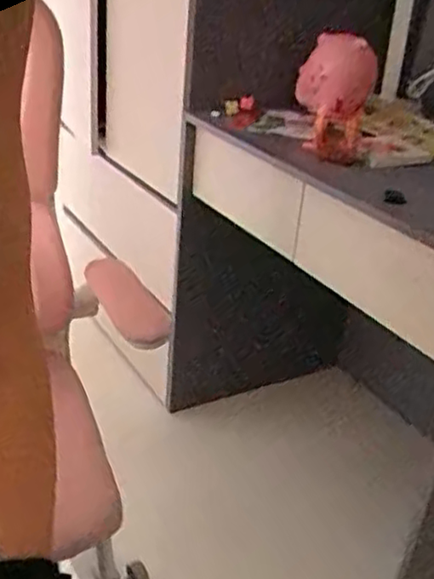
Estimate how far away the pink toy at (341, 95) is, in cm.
143.4
